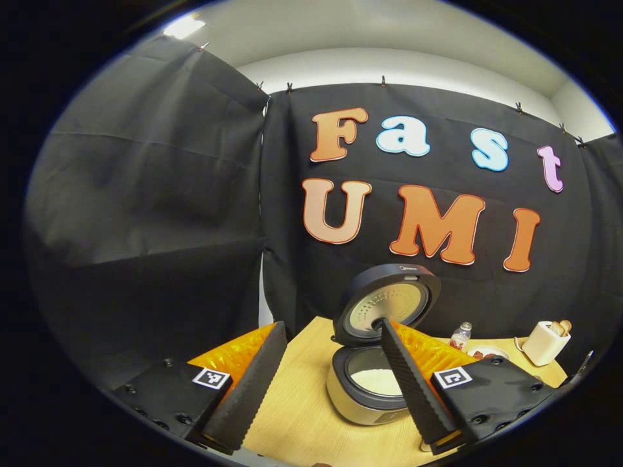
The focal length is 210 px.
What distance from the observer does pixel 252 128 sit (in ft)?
2.943

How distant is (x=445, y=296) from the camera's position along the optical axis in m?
0.683

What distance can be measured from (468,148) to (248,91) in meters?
1.098

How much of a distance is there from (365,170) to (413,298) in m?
0.613

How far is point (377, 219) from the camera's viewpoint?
78.3cm

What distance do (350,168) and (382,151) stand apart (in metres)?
0.162

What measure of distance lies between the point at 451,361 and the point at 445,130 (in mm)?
958

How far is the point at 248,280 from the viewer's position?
3.123 feet

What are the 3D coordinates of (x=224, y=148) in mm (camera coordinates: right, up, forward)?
(-377, 408, 759)

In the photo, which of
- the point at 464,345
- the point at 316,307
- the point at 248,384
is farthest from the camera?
the point at 316,307

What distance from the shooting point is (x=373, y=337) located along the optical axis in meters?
0.405

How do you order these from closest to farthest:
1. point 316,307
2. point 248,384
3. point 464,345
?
point 248,384
point 464,345
point 316,307

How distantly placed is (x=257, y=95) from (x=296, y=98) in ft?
0.719

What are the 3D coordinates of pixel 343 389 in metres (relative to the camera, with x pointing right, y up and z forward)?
(0.053, -0.343, 0.291)

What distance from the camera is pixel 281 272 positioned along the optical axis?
103.8 centimetres

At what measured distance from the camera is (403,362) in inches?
3.35

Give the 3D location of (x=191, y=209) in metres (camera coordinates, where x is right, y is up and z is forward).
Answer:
(-0.432, 0.099, 0.654)

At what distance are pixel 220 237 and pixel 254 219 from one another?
0.771 feet

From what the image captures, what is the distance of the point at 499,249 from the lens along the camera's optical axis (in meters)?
0.585

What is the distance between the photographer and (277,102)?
95.4cm

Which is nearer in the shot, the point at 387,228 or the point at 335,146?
the point at 387,228

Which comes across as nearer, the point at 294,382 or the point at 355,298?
the point at 355,298

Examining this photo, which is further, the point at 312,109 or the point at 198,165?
the point at 312,109
